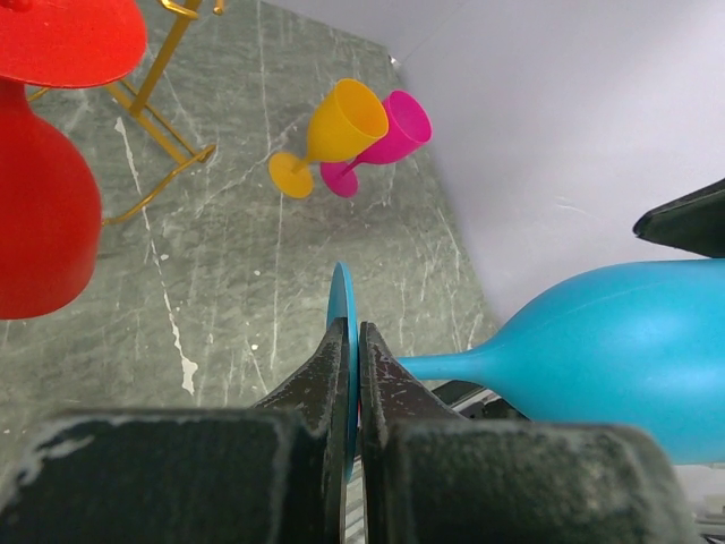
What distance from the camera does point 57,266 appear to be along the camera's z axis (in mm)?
215

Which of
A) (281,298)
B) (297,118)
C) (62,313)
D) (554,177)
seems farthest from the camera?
(554,177)

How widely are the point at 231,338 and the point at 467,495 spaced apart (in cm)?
49.3

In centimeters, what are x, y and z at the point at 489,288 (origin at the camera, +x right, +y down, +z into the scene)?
(26.0, 2.7, 89.7)

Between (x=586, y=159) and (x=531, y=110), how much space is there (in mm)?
139

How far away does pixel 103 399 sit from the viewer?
400mm

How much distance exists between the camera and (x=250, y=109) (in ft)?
2.11

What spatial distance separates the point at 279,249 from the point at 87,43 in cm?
45.0

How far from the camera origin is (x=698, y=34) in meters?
0.63

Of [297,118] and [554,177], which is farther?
[554,177]

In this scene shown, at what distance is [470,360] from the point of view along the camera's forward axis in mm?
161

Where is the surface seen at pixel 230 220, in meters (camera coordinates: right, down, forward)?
(-0.164, -0.068, 0.555)

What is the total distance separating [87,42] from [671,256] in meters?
0.79

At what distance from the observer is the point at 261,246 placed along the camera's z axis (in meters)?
0.57

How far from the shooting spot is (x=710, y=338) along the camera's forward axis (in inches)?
5.55

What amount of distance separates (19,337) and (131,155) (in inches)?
8.97

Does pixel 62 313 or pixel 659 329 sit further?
pixel 62 313

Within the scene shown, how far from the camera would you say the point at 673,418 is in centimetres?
14.1

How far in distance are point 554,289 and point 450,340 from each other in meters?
0.60

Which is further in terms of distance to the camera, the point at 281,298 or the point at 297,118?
the point at 297,118

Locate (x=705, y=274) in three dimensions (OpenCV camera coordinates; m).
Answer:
(0.123, 0.000, 0.157)

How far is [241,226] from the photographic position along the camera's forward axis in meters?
0.56

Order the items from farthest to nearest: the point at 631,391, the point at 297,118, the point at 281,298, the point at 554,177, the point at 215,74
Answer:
1. the point at 554,177
2. the point at 297,118
3. the point at 215,74
4. the point at 281,298
5. the point at 631,391
